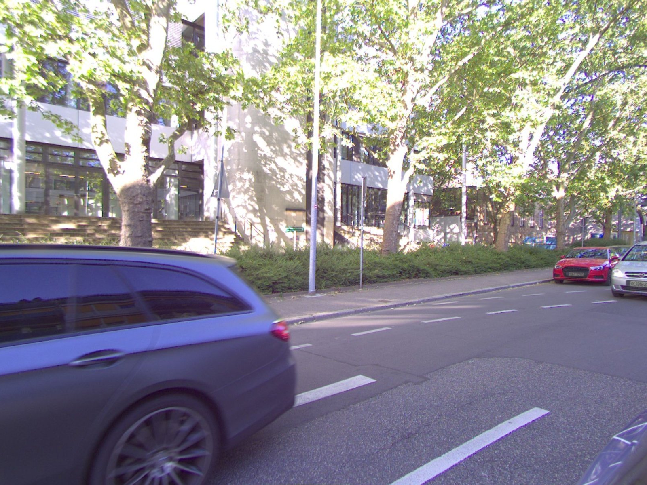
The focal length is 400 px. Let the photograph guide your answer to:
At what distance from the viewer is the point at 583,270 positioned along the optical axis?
603 inches

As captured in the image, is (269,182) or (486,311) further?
(269,182)

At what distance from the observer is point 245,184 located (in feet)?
62.0

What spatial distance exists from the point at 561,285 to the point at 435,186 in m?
30.4

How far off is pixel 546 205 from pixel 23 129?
176ft

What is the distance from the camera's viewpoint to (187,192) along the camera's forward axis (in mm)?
23775

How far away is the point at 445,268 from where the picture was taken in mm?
15381

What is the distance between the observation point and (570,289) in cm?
1334

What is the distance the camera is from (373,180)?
3205 centimetres

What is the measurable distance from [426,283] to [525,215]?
52.2 m

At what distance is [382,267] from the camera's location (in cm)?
1319

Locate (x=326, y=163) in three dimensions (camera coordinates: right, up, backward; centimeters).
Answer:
(15, 421, -2202)

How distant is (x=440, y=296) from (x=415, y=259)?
324 centimetres

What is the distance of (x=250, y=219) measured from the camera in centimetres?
1895

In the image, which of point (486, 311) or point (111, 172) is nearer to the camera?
point (111, 172)

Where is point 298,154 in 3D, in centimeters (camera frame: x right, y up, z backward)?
(-132, 436, -2067)

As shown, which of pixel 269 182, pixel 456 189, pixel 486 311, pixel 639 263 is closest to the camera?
pixel 486 311

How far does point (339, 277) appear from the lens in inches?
460

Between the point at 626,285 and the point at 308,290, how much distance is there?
881 centimetres

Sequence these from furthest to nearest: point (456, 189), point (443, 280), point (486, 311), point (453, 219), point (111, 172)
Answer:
point (456, 189) > point (453, 219) > point (443, 280) > point (486, 311) > point (111, 172)

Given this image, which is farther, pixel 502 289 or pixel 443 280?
pixel 443 280

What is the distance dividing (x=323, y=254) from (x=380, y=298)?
2.87 m

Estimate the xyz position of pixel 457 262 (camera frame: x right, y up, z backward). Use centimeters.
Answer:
(528, -77, -1611)
